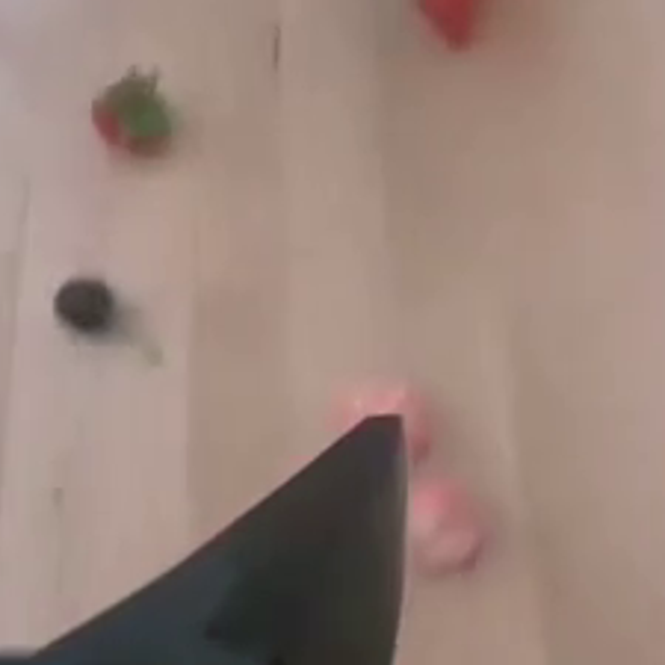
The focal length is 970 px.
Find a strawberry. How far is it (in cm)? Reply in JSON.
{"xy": [128, 107], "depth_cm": 44.9}
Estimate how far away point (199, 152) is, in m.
0.463
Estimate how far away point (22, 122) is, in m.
0.503
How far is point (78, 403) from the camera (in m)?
0.431
